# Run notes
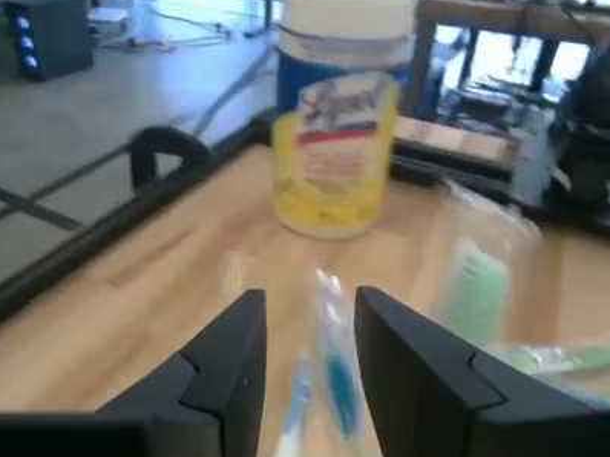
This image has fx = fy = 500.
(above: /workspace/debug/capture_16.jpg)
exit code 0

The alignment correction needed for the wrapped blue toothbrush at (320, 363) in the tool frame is 2.4 centimeters to the right and 15.5 centimeters down.
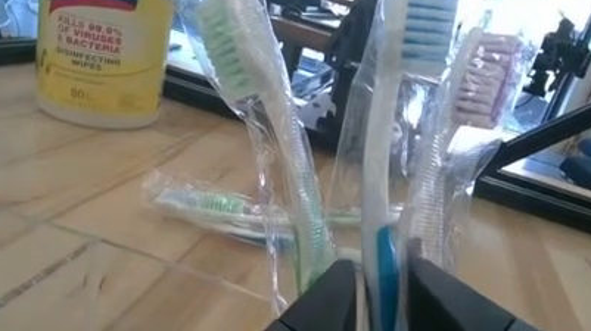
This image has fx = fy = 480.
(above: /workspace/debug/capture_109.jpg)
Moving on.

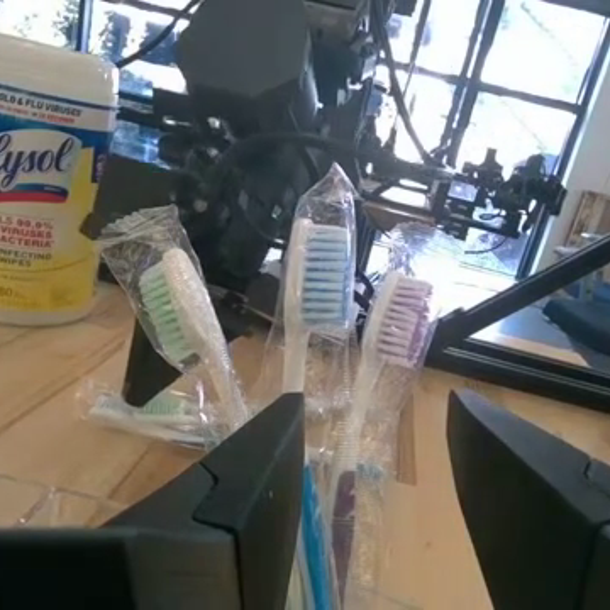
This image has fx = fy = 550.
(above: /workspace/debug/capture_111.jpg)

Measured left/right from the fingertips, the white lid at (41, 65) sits 21.6 centimeters to the left.
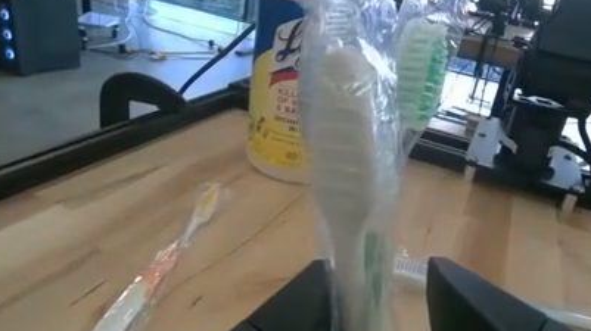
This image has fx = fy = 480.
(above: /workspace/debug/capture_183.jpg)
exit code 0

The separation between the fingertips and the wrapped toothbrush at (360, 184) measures 2.1 centimeters.
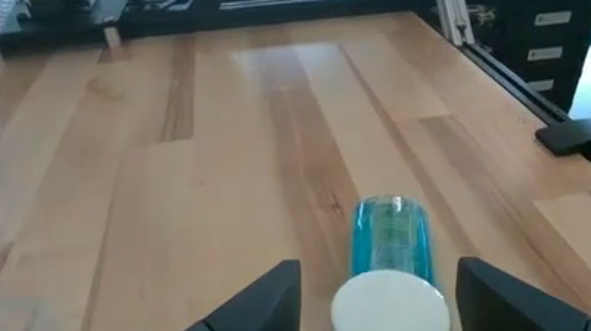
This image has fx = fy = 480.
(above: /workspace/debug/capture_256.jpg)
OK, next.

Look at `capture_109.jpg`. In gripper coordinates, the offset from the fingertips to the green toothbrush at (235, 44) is 3.6 centimeters to the left, 4.8 centimeters up and 2.6 centimeters forward.
